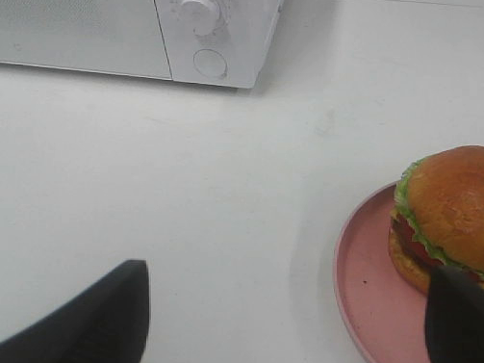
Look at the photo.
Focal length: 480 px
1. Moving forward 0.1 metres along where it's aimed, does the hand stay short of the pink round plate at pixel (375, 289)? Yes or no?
yes
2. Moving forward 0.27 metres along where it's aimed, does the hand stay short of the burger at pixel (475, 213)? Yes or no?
no
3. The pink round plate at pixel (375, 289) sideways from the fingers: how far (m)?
0.068 right
